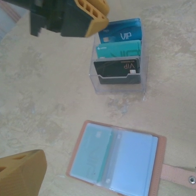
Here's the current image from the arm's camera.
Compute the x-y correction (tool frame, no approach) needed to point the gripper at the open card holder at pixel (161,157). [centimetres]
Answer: right by 6.2 / down by 13.0
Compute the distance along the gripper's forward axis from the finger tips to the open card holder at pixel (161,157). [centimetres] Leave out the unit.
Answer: 12.3
